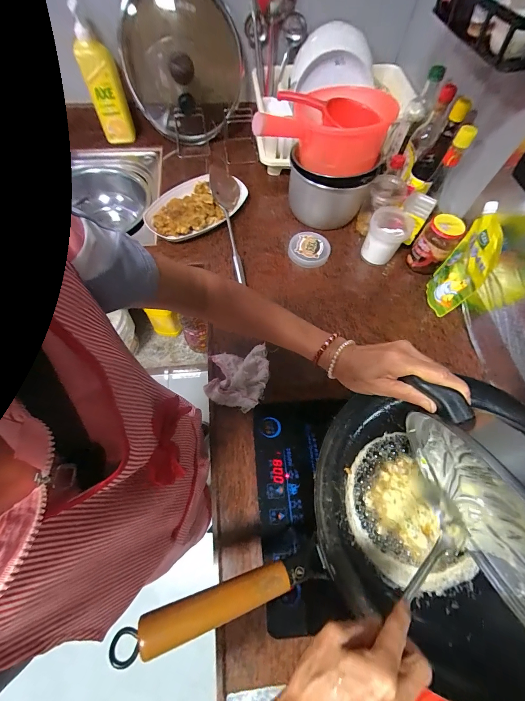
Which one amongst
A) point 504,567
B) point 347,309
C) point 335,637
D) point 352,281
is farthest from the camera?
point 352,281

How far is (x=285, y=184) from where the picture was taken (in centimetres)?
85.9

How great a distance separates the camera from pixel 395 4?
1.749ft

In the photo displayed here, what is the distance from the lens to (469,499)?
359mm

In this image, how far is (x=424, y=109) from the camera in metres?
0.703

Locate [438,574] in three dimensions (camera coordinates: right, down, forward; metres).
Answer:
(0.249, 0.318, 0.406)

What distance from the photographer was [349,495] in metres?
0.449

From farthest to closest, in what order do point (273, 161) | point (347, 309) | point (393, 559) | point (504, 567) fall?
point (273, 161) → point (347, 309) → point (393, 559) → point (504, 567)

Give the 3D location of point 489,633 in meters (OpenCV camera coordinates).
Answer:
(0.280, 0.351, 0.355)

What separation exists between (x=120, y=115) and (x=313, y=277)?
0.703m

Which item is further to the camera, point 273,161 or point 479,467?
point 273,161

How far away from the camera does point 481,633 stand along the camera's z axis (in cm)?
35.7

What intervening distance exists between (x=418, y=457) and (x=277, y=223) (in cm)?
68.3

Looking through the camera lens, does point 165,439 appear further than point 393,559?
No

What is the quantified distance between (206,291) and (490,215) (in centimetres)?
56.6

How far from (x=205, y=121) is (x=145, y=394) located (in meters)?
0.894

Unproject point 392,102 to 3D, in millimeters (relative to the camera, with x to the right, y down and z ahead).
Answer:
(270, -516, 622)

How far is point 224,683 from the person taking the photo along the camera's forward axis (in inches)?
15.12

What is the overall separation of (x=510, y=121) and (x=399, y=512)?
73.6 cm

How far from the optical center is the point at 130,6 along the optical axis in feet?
2.542

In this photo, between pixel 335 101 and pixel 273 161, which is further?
pixel 273 161

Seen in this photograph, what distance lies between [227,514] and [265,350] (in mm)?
312

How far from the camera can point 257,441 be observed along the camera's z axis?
0.490m
